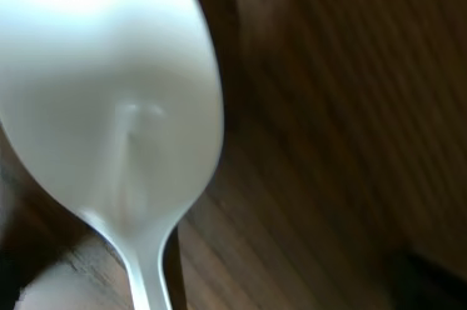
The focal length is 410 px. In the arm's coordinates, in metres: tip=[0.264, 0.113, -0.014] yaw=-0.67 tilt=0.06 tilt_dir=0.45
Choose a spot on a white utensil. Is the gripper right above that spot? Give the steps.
White utensil: at (99, 63)
Going straight down, the gripper lands at: (194, 274)
Gap right in the image: about -0.017 m
Gap up in the image: about 0.052 m
Image right, in the arm's axes = (cos(yaw), sin(yaw)) = (cos(-0.67), sin(-0.67)) = (0.784, -0.621)
Image up, in the arm's axes = (-sin(yaw), cos(yaw)) = (0.621, 0.784)
Move = gap right * image right + gap up * image up = -0.017 * (0.784, -0.621) + 0.052 * (0.621, 0.784) = (0.019, 0.051) m
Target = tip + move = (0.264, 0.113) + (0.019, 0.051) = (0.283, 0.164) m
Length of the move = sqrt(0.019^2 + 0.051^2) = 0.054 m
Lined up (within 0.02 m)? 0.054 >= 0.02, so no
